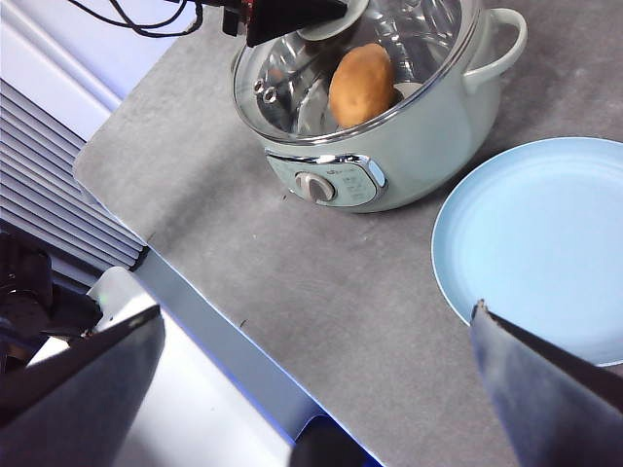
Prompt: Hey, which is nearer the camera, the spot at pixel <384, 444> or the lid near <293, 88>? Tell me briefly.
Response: Should be the spot at pixel <384, 444>.

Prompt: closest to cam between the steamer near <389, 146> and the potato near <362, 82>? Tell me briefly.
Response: The closer one is the steamer.

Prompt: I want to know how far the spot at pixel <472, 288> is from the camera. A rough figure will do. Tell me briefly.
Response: About 381 millimetres from the camera.

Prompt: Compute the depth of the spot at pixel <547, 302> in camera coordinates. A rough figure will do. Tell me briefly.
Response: Close to 351 millimetres.

